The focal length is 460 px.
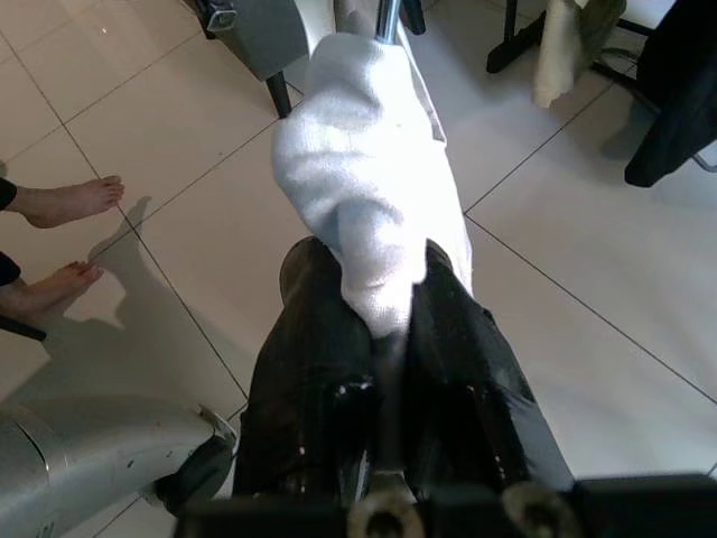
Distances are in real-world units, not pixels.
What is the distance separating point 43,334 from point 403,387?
1.095 meters

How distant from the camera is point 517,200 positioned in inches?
35.30

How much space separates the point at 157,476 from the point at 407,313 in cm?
45.1

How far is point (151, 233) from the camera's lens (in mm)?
1008

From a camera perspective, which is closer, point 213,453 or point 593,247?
point 213,453

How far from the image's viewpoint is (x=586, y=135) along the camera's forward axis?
2.994 feet

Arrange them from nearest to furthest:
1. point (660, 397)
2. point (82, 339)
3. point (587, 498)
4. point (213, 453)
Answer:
point (587, 498) < point (213, 453) < point (660, 397) < point (82, 339)

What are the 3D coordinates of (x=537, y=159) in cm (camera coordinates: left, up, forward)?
(-35.5, 21.5, 92.1)

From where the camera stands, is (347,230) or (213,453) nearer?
(347,230)

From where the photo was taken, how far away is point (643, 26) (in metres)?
0.934

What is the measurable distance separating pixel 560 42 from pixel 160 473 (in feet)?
2.930

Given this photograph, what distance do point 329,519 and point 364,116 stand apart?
0.061 m

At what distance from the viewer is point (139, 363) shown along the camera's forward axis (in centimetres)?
86.2

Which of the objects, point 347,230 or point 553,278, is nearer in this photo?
point 347,230

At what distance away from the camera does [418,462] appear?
0.067 m

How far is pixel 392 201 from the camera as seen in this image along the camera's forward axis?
66 millimetres

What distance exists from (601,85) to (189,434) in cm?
100.7

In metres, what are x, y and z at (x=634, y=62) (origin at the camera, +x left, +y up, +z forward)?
(-0.574, 0.430, 0.954)

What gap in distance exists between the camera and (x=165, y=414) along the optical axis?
16.77 inches

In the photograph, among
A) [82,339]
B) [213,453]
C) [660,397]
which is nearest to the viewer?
[213,453]

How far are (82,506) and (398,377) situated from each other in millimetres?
372

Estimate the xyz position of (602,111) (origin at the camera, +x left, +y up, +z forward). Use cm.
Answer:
(-49.0, 31.5, 92.4)

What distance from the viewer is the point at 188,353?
0.845m
